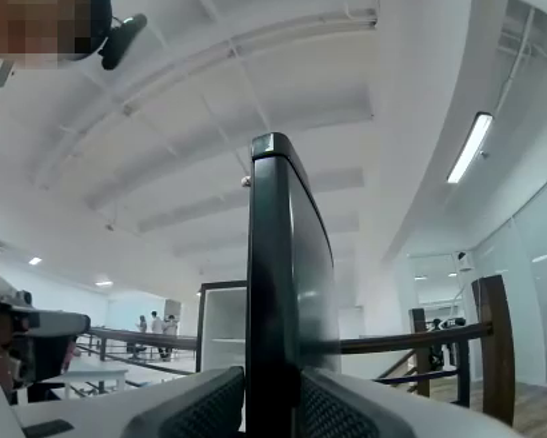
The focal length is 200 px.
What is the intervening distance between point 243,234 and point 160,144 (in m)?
2.791

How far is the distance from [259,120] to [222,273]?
4795 millimetres

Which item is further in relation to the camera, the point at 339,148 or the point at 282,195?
the point at 339,148

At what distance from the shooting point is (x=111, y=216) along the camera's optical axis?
3.832 m

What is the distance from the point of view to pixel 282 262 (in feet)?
0.368

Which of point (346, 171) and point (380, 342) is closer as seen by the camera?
point (380, 342)

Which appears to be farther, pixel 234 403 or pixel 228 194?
pixel 228 194

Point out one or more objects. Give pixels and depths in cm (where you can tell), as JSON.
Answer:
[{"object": "long ceiling strip lights", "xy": [474, 148]}, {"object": "black-edged white fridge door", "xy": [274, 255], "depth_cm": 11.4}]

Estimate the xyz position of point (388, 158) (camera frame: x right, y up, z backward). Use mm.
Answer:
(1365, 774, -2267)

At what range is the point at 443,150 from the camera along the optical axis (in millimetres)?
1242

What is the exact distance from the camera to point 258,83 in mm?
2220

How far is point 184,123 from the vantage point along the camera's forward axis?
2559 millimetres

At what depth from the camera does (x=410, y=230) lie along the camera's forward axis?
2.260 metres

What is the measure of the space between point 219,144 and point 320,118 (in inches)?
57.02

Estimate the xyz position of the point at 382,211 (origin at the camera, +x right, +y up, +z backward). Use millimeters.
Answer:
(1613, 158, -2838)

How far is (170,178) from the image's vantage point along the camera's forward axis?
3357 millimetres

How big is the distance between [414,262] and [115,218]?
20.467 feet

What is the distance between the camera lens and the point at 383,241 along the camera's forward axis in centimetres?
291.3
